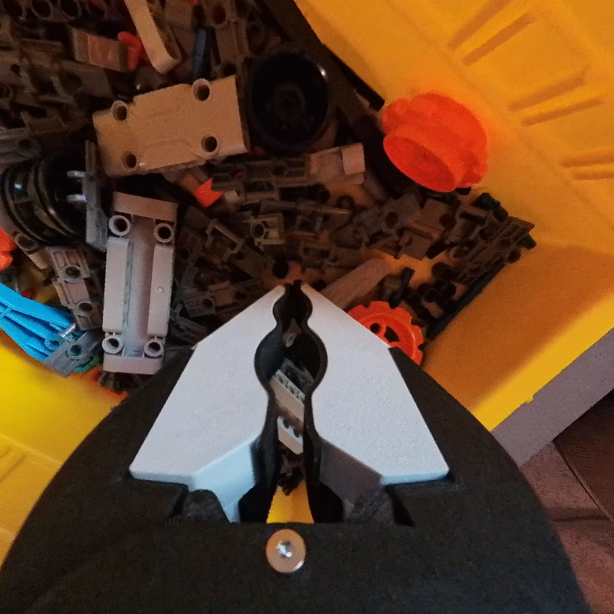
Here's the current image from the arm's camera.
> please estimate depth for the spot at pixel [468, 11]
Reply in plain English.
The distance between the camera and the spot at pixel [468, 11] comes out to 7.9cm.
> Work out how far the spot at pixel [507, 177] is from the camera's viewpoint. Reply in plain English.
From where the picture was taken, the spot at pixel [507, 177] is about 12.5cm away.
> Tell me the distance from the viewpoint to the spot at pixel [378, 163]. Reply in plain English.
The estimated depth of the spot at pixel [378, 163] from the camera is 13.4cm.
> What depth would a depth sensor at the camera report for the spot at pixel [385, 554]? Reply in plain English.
The camera is separated from the spot at pixel [385, 554] by 4.9cm.
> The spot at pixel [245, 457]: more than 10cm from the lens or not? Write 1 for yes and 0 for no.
0
